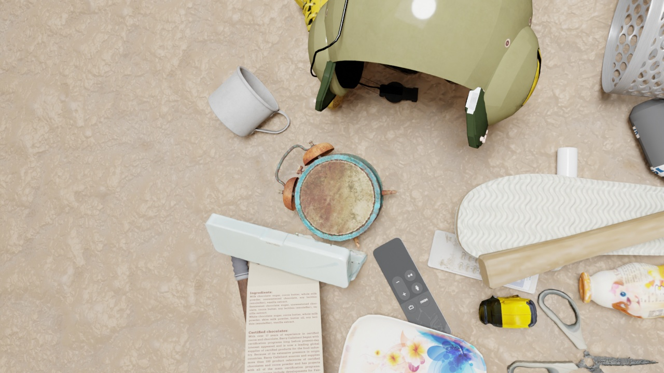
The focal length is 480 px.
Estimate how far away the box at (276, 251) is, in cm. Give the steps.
Edges: (205, 227), (359, 270)
Actual span ≈ 21.6 cm
Span in the image = sqrt((359 - 205)^2 + (270 - 227)^2) = 160 px
Depth = focal length * actual span / span in the image = 480 * 21.6 / 160 = 64.8 cm
